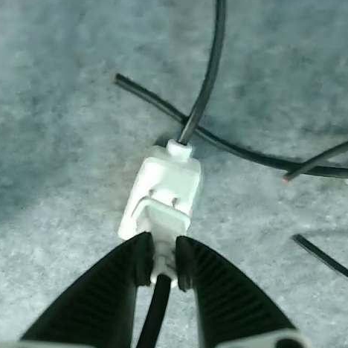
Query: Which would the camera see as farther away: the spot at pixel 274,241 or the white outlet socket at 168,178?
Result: The spot at pixel 274,241
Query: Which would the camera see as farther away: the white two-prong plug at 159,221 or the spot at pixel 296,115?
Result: The spot at pixel 296,115
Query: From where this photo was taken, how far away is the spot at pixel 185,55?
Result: Roughly 15.1 centimeters
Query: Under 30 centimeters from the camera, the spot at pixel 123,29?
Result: Yes
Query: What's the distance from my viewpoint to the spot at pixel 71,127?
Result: Roughly 16.6 centimeters
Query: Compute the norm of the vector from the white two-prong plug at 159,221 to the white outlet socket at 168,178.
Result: Roughly 2.0 centimeters
